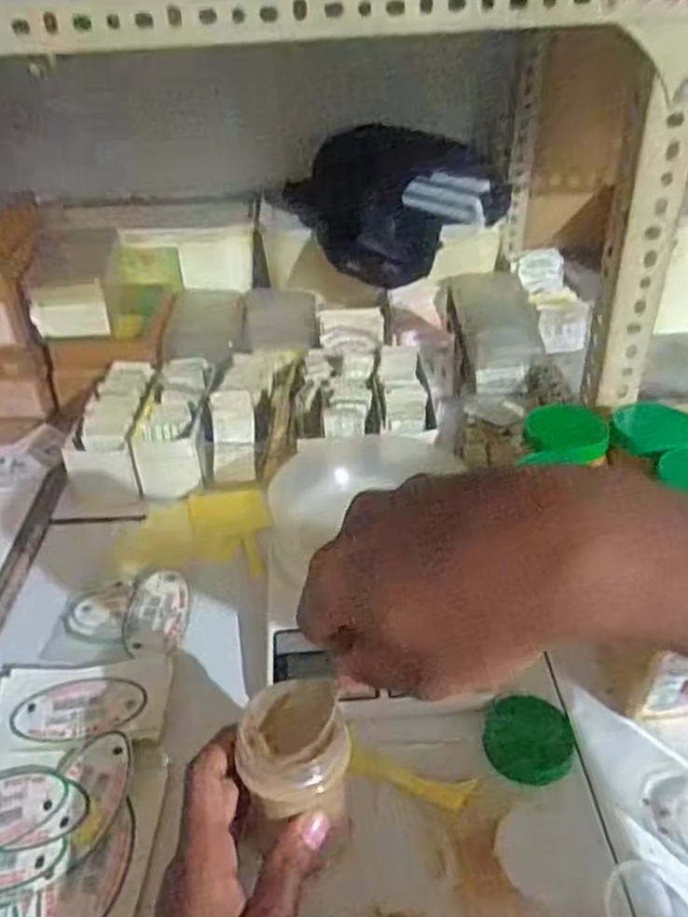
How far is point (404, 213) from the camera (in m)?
0.700
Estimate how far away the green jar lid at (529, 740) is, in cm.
43.5
